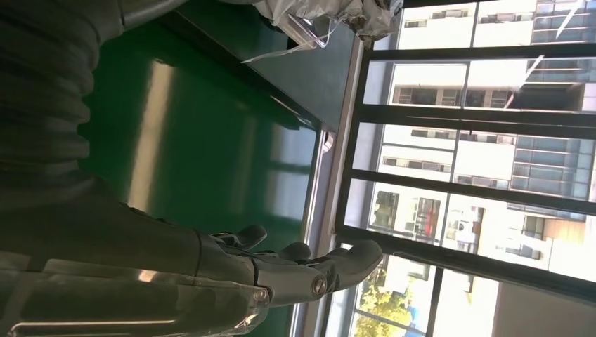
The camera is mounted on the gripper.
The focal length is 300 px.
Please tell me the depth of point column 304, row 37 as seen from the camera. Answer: Around 36 centimetres.
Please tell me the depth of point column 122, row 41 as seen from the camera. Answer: Around 29 centimetres.
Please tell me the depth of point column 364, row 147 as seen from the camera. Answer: Around 297 centimetres.
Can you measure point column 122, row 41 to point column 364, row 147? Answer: Around 281 centimetres.
